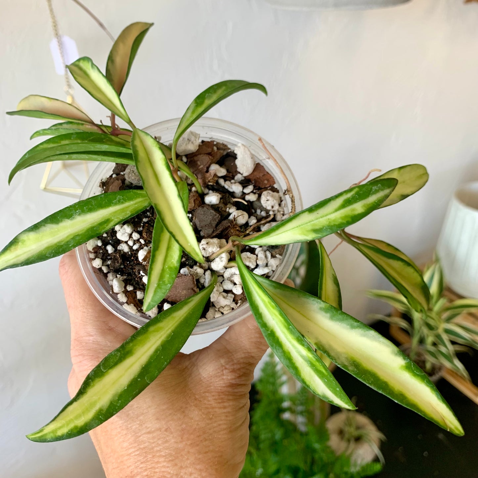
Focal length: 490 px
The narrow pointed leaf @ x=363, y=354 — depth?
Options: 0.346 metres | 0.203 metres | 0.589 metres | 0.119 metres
0.203 metres
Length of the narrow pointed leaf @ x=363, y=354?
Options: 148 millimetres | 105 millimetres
105 millimetres
